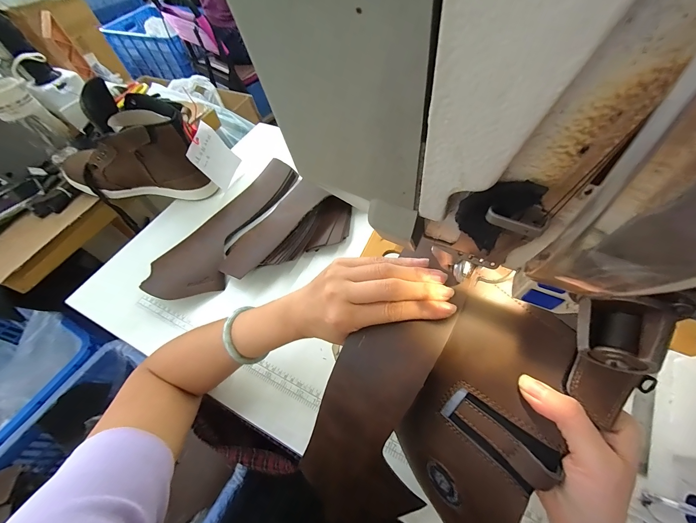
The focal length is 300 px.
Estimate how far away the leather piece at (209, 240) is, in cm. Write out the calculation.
Opposite edges: (151, 296), (295, 173)
Actual size ≈ 33.8 cm
Size in pixels = √((295 - 151)² + (296 - 173)²) = 189 px
Depth = focal length · actual size / size in pixels = 300 · 33.8 / 189 = 53.7 cm
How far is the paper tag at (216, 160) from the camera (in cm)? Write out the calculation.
Opposite edges: (199, 121), (224, 190)
Actual size ≈ 13.9 cm
Size in pixels = √((224 - 199)² + (190 - 121)²) = 73 px
Depth = focal length · actual size / size in pixels = 300 · 13.9 / 73 = 57.1 cm
